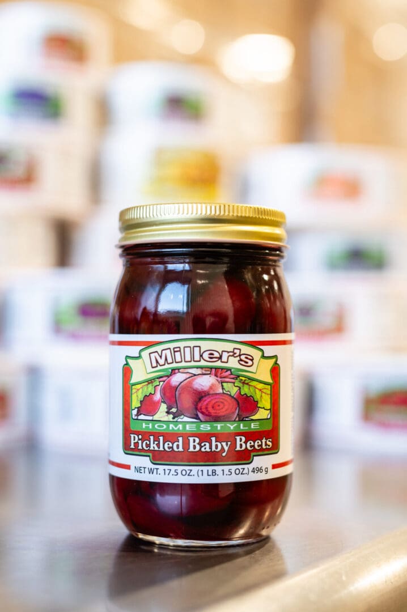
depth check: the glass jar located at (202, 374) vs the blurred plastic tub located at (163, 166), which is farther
the blurred plastic tub

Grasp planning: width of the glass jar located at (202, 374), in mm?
74 mm

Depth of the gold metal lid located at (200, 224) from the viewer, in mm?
482 mm

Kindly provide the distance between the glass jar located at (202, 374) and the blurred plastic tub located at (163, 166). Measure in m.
0.410 m

